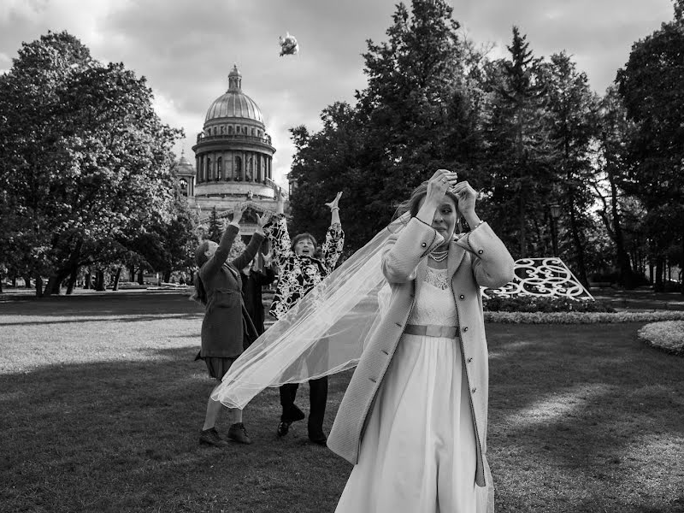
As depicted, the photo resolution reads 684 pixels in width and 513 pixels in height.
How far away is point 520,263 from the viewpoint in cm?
2368

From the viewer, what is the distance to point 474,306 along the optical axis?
3.70 meters

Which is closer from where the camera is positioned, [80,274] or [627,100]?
[627,100]

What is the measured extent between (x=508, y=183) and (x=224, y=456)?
91.0ft

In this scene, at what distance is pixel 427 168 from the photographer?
28.2 m

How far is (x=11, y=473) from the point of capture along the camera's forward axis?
516 centimetres

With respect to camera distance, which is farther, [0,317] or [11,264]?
[11,264]

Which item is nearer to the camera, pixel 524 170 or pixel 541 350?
pixel 541 350

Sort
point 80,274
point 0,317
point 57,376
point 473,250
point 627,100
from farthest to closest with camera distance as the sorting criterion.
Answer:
point 80,274
point 627,100
point 0,317
point 57,376
point 473,250

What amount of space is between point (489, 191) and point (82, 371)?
25.2 meters

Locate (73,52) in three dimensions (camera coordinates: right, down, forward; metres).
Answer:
(-15.45, -11.72, 35.77)

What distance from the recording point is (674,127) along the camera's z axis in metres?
27.3

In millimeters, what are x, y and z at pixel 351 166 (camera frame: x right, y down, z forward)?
(489, -4514, 31508)

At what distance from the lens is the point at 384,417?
366cm

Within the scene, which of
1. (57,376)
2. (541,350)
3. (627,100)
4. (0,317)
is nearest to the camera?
(57,376)

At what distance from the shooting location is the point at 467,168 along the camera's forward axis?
29.2 metres

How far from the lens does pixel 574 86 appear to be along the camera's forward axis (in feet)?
133

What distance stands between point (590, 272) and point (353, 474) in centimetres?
7064

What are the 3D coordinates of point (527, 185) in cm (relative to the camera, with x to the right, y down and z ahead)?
(900, -346, 3070)

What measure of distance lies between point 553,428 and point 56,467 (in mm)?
4976

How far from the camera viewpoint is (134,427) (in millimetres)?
6706

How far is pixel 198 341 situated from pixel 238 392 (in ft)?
33.4

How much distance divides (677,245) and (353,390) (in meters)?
46.5
